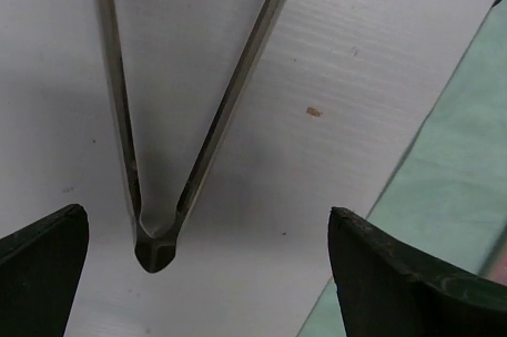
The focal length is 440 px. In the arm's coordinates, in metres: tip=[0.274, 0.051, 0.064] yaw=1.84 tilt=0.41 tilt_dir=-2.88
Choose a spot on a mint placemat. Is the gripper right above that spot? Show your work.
Mint placemat: at (467, 174)
Where the gripper would land: (210, 149)
Gap right in the picture ≈ 0.118 m
Gap up in the picture ≈ -0.012 m
Picture right, in the arm's axes = (cos(yaw), sin(yaw)) = (cos(1.84), sin(1.84)) = (-0.266, 0.964)
Picture up, in the arm's axes = (-sin(yaw), cos(yaw)) = (-0.964, -0.266)
Move = gap right × picture right + gap up × picture up = 0.118 × (-0.266, 0.964) + (-0.012) × (-0.964, -0.266) = (-0.020, 0.117) m
New position = tip + move = (0.274, 0.051) + (-0.020, 0.117) = (0.254, 0.168) m
Length of the move = √((-0.020)² + 0.117²) = 0.119 m
Lined up (within 0.02 m)? 0.119 ≥ 0.02, so no
